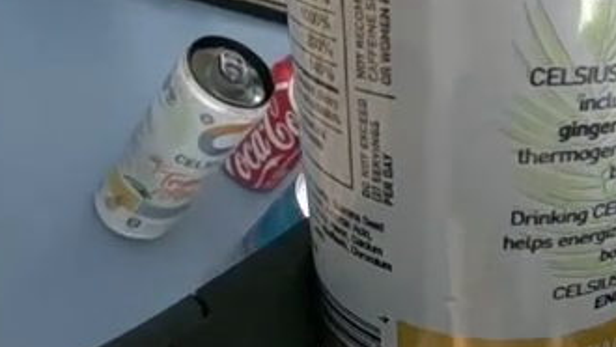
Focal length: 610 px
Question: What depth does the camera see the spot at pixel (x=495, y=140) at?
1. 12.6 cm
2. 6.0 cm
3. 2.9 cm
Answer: 2

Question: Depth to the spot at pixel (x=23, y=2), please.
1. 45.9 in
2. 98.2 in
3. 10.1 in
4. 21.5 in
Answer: 4

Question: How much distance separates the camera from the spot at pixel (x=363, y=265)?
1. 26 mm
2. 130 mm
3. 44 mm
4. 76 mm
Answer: 4

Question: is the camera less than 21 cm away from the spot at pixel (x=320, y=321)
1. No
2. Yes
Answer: 2

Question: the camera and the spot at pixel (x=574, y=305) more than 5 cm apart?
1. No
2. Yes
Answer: 2

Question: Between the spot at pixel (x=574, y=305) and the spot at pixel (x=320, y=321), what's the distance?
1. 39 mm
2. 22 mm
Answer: 1

